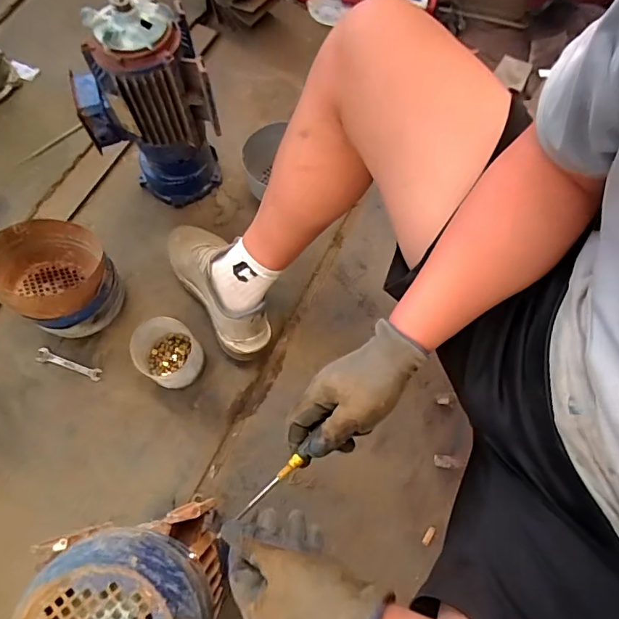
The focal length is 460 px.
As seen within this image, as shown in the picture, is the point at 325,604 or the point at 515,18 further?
the point at 515,18

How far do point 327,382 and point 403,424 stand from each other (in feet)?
1.531

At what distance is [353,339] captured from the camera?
923mm

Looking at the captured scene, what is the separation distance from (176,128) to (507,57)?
930mm

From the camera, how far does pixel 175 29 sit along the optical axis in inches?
30.22

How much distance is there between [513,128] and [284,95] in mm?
876

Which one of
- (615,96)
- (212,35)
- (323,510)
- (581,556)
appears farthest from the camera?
(212,35)

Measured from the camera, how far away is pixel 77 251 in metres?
0.895

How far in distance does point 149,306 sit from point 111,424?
0.810 feet

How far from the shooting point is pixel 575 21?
1.182 m

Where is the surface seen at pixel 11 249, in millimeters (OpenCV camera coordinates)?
(-538, -109, 832)

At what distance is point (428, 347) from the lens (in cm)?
46.2

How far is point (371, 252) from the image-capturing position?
98.7 cm

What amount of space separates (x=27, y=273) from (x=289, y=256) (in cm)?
51.0

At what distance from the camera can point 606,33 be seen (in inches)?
11.37

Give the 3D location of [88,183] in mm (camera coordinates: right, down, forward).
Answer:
(-517, -296, 1076)

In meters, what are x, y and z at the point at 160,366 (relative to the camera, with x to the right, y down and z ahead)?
(-0.289, 0.111, 0.884)

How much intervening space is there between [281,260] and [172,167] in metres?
0.418

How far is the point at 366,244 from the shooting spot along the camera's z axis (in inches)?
40.98

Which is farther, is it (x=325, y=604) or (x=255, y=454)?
(x=255, y=454)

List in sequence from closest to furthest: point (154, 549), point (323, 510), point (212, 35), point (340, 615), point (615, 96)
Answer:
point (615, 96), point (340, 615), point (154, 549), point (323, 510), point (212, 35)

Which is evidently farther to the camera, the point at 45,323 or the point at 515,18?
the point at 515,18

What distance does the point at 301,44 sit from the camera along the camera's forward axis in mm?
1308
